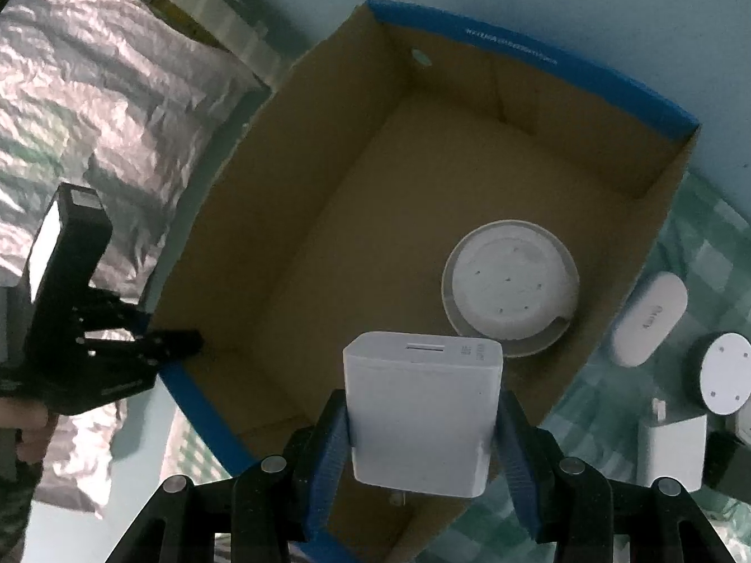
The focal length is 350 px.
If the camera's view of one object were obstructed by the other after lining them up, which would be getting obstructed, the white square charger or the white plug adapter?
The white plug adapter

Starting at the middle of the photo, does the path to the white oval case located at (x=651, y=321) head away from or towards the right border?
Towards

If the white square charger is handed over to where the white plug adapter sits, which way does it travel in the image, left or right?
Right

